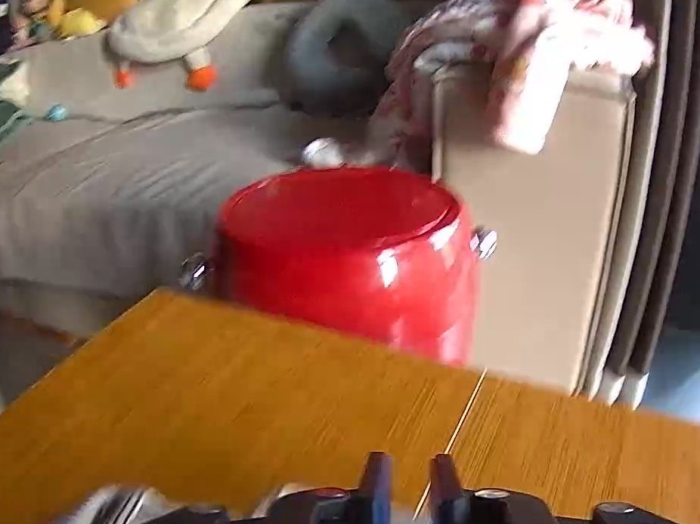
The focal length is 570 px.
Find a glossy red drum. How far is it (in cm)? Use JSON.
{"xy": [372, 254], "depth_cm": 43.6}
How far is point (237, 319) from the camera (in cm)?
39.4
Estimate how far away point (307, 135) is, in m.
1.066
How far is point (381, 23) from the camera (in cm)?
111.5
